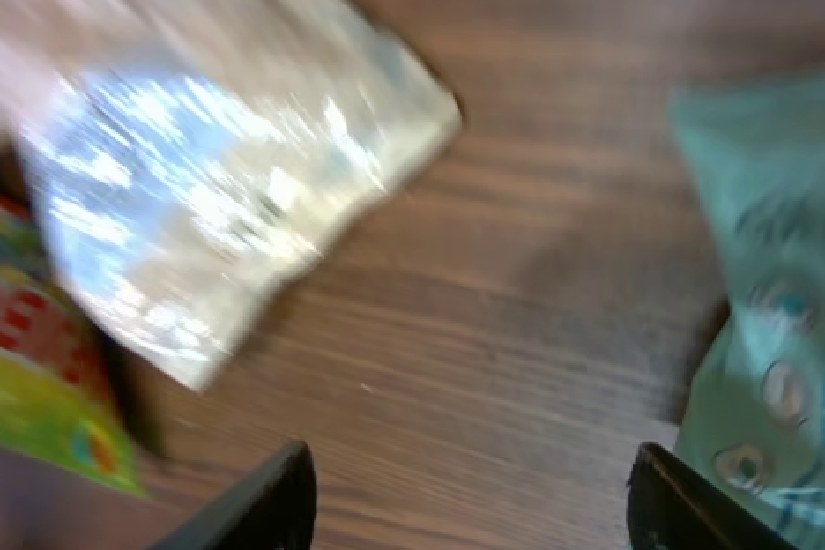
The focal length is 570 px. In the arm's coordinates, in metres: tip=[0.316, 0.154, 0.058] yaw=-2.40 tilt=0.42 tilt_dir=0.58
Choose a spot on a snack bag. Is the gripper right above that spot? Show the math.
Snack bag: at (9, 383)
Where the gripper would land: (573, 308)
Offset right in the picture ≈ -0.202 m
Offset up in the picture ≈ -0.053 m
Picture right, in the arm's axes = (cos(yaw), sin(yaw)) = (cos(-2.40), sin(-2.40)) = (-0.737, -0.675)
Picture up, in the arm's axes = (-sin(yaw), cos(yaw)) = (0.675, -0.737)
Move = offset right × picture right + offset up × picture up = -0.202 × (-0.737, -0.675) + (-0.053) × (0.675, -0.737) = (0.113, 0.175) m
Target = tip + move = (0.316, 0.154) + (0.113, 0.175) = (0.429, 0.329) m
Length of the move = √(0.113² + 0.175²) = 0.208 m
Lined up (within 0.02 m)? 0.208 ≥ 0.02, so no
